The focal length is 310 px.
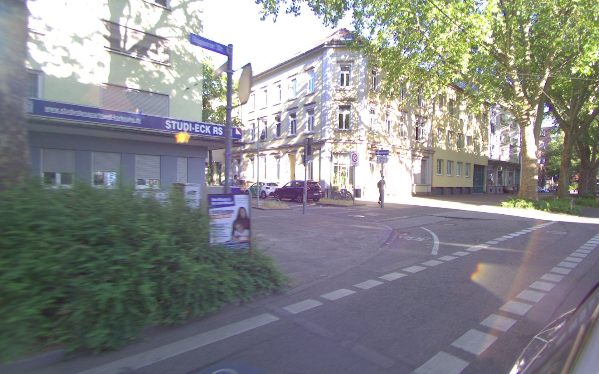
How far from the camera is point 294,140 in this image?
2955 cm

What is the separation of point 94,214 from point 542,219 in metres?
16.6

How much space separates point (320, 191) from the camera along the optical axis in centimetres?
2295

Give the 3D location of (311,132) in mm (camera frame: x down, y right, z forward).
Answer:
(-4399, 1431, 27621)

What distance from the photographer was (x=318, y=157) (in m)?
27.0

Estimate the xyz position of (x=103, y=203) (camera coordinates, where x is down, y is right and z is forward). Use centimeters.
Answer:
(24, -242, 390)

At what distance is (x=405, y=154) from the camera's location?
3032 cm

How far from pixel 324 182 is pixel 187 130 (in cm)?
1399

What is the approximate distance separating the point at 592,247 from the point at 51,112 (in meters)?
17.5

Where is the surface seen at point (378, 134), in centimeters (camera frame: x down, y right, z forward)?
(-415, 733, 2737)

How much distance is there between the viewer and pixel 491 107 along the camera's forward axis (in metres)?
44.5

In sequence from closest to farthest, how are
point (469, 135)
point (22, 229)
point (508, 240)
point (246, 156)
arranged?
point (22, 229), point (508, 240), point (246, 156), point (469, 135)

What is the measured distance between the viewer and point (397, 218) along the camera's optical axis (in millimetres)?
13399

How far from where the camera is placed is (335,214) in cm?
1450

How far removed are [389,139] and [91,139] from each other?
76.1 feet

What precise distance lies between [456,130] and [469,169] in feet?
22.0

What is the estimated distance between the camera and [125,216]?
3.70 m

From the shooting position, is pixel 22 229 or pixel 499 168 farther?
pixel 499 168

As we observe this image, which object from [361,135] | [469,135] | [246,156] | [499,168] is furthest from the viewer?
[499,168]

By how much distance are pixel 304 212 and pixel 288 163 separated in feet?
53.5

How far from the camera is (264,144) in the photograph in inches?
1314

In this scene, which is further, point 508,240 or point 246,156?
point 246,156
